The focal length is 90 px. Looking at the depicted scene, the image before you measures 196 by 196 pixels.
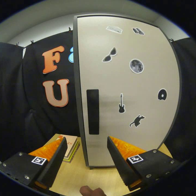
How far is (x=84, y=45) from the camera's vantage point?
0.209 m

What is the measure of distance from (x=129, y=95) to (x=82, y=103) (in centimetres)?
13.0

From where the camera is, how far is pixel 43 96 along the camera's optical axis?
0.774 meters

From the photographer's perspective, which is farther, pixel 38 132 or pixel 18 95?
pixel 38 132

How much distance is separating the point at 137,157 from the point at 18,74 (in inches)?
44.98

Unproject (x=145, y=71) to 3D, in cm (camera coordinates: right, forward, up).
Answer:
(13.6, 21.5, 8.6)

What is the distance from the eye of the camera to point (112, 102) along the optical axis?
0.236 metres

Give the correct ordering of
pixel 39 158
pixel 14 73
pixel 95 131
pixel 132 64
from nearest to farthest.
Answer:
1. pixel 39 158
2. pixel 132 64
3. pixel 95 131
4. pixel 14 73

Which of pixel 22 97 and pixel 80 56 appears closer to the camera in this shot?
pixel 80 56

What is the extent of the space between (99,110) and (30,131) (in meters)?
0.935

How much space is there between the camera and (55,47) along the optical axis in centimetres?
68.6

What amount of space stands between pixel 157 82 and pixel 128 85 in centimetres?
10.0

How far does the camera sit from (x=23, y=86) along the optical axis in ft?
2.367

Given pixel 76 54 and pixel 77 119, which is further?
pixel 77 119

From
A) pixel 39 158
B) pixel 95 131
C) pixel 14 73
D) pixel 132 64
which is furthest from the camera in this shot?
pixel 14 73

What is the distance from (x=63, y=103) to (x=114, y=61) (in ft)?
2.199

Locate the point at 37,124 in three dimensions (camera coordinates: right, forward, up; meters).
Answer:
(-0.668, 0.785, -0.342)

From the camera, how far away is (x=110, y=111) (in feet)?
0.793

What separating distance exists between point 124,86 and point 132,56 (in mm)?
101

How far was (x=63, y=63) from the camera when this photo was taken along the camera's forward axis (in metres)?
0.697

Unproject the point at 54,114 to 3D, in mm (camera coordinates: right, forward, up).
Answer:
(-431, 801, -191)

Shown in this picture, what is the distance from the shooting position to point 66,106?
0.767 m

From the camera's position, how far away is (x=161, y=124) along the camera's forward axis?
9.61 inches
